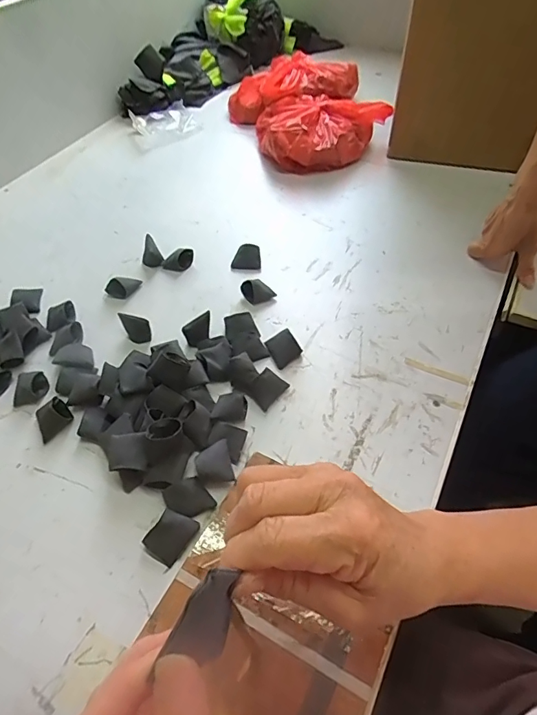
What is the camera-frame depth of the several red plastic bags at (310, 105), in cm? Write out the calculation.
Edge pixels: (272, 60), (362, 156)
Physical size parallel to the image plane ~ 25.6 cm
Size in pixels = sqrt((362 - 272)**2 + (156 - 60)**2) = 132 px
Focal length ~ 460 px
Depth = focal length * physical size / size in pixels = 460 * 25.6 / 132 = 89.2 cm
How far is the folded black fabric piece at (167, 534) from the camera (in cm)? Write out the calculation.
Edge pixels: (186, 516), (155, 559)
Physical size parallel to the image plane ~ 4.9 cm
Size in pixels = sqrt((186 - 155)**2 + (559 - 516)**2) = 53 px
Depth = focal length * physical size / size in pixels = 460 * 4.9 / 53 = 42.5 cm
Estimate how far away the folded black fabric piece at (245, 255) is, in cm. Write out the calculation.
Edge pixels: (231, 263), (261, 263)
Physical size parallel to the image plane ~ 4.4 cm
Size in pixels = 261 - 231 = 30 px
Depth = focal length * physical size / size in pixels = 460 * 4.4 / 30 = 67.5 cm
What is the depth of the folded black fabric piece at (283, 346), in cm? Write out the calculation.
Edge pixels: (274, 335), (292, 362)
Physical size parallel to the image plane ~ 4.0 cm
Size in pixels = sqrt((292 - 274)**2 + (362 - 335)**2) = 32 px
Depth = focal length * physical size / size in pixels = 460 * 4.0 / 32 = 57.5 cm
